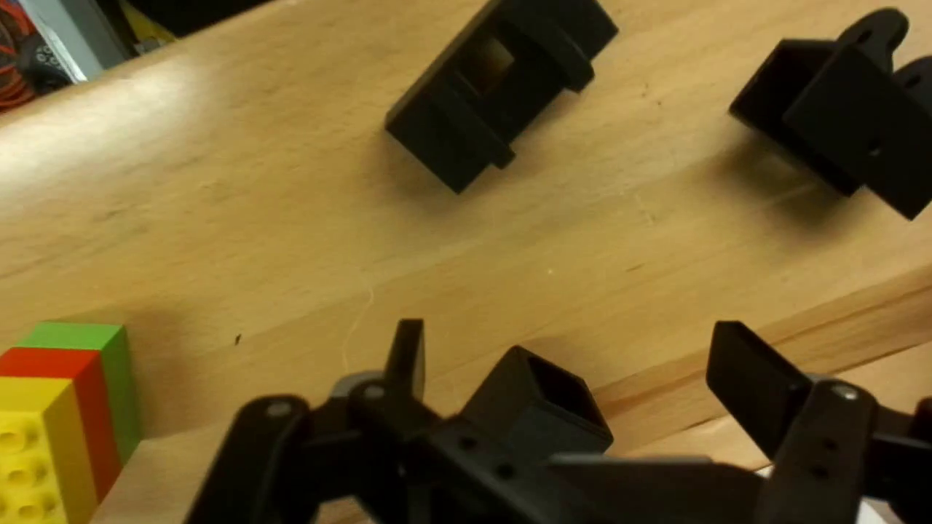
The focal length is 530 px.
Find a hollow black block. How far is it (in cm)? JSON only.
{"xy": [535, 407], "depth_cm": 21.0}
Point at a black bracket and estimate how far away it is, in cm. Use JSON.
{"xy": [859, 131], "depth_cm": 18.8}
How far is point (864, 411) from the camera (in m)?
0.109
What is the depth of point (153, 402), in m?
0.242
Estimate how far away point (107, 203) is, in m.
0.205
